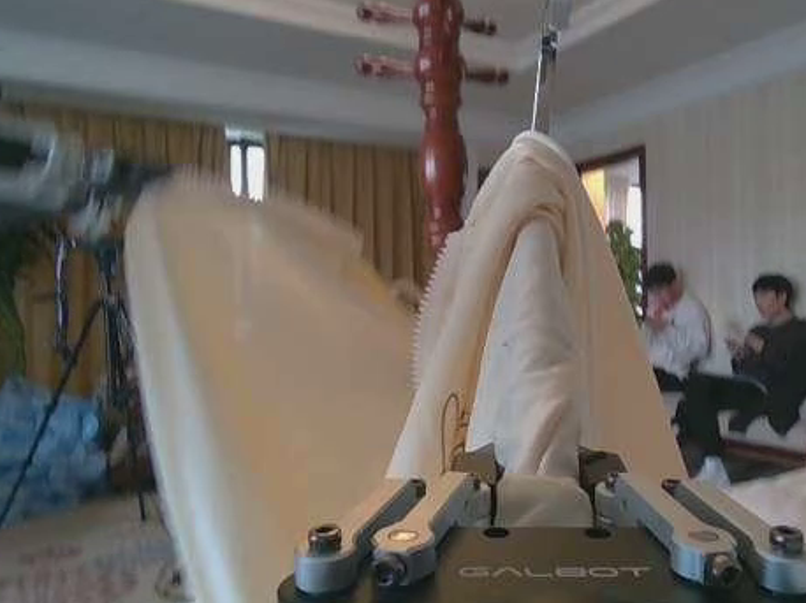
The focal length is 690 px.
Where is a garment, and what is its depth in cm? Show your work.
Position in the image: (678, 347)
Opposite edges: (665, 318), (697, 363)
Apparent span = √((697 − 665)² + (363 − 318)²) = 55 px
Physical span ≈ 35.3 cm
Depth = focal length × physical span ÷ apparent span = 690 × 35.3 ÷ 55 = 442.9 cm
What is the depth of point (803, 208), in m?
3.90
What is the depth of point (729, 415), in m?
3.49
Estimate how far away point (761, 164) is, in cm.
413.0
